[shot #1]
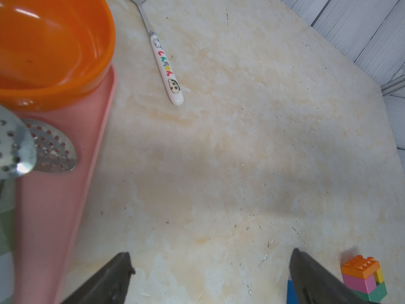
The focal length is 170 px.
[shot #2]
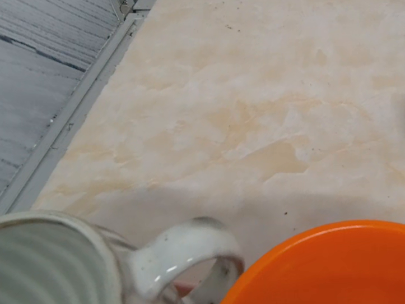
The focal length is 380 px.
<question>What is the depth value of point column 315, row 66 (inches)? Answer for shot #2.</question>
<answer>11.1 inches</answer>
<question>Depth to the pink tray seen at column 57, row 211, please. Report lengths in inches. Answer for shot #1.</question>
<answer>5.1 inches</answer>
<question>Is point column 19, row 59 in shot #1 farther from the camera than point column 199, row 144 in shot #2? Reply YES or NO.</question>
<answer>NO</answer>
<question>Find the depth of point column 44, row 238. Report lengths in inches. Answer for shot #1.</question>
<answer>4.8 inches</answer>
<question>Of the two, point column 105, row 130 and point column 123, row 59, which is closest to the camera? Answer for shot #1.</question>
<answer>point column 105, row 130</answer>
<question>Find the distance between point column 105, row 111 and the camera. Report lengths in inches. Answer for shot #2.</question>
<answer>12.2 inches</answer>
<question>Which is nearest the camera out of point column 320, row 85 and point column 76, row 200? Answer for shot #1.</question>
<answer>point column 76, row 200</answer>
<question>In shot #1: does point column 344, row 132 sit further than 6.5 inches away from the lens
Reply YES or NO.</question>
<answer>YES</answer>
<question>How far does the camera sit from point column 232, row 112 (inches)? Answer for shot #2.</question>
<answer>10.7 inches</answer>
